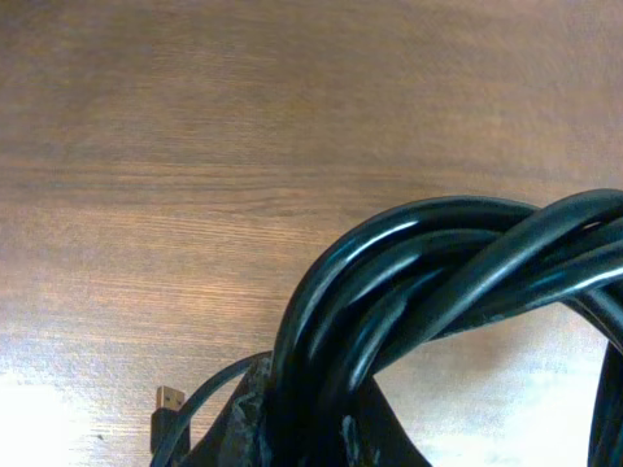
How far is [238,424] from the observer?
0.065 m

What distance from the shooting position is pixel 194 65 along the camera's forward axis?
1.033 feet

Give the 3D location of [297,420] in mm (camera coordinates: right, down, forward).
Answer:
(-2, 33, 73)

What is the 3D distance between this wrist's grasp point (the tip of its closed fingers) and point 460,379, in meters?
0.269

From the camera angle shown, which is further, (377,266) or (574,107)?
(574,107)

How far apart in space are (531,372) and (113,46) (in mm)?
405

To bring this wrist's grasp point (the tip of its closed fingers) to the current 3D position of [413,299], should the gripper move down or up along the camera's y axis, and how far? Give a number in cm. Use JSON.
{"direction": "up", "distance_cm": 2.2}

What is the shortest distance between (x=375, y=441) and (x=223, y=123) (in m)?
0.289

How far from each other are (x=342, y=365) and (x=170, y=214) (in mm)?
268

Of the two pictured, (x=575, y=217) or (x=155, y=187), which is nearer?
(x=575, y=217)

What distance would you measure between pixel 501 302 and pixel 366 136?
0.853 feet

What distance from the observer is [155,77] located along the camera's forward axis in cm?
31.4

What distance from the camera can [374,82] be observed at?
320mm

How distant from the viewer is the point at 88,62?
31.2 centimetres

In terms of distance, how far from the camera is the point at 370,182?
1.051ft

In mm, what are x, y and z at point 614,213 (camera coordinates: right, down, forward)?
(55, -4, 75)

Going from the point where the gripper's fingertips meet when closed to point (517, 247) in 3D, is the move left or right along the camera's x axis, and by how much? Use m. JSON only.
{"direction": "right", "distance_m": 0.035}

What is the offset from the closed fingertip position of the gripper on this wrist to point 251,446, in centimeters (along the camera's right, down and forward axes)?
(-0.9, -0.4, -3.6)

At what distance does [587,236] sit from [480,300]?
2.2 cm

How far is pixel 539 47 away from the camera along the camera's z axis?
0.325m

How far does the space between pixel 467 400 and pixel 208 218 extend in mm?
244

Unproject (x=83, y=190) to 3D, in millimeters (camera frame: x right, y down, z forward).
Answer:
(-168, -32, 312)

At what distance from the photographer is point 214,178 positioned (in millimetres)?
316

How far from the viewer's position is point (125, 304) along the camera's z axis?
1.031 ft

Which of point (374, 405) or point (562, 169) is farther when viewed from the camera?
point (562, 169)
